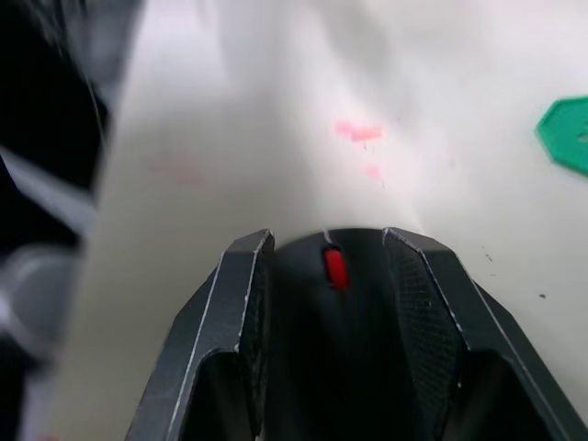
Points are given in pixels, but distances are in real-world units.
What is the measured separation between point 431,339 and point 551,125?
0.14 m

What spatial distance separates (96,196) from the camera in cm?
17.4

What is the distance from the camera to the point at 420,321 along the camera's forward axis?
0.07m

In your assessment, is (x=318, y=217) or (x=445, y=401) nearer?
(x=445, y=401)

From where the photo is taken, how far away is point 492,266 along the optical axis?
0.421ft

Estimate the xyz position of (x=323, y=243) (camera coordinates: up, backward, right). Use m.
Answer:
(-0.008, -0.114, 0.009)

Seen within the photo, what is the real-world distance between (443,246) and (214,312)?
0.05m

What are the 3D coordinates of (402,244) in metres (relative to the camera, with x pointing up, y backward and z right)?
(-0.006, -0.081, 0.024)

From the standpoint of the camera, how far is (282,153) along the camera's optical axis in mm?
172

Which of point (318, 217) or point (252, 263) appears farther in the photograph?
point (318, 217)

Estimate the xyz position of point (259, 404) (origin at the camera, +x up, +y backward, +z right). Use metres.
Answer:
(-0.033, -0.064, -0.006)

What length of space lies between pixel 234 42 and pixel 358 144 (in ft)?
0.39

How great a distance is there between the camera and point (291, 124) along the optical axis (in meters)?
0.18

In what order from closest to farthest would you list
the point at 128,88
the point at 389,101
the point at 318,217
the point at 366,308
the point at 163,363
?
the point at 163,363 → the point at 366,308 → the point at 318,217 → the point at 389,101 → the point at 128,88

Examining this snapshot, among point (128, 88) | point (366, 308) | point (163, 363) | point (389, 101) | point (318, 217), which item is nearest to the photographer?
point (163, 363)

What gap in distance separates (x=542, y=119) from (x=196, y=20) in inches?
8.69

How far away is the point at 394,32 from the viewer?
8.41 inches

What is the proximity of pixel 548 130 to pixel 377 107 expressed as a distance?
0.08 meters

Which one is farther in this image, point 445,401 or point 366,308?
point 366,308

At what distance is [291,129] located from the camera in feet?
0.59

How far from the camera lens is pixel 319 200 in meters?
0.15

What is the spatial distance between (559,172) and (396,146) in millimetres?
67

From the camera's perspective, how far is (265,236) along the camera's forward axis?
0.08 meters
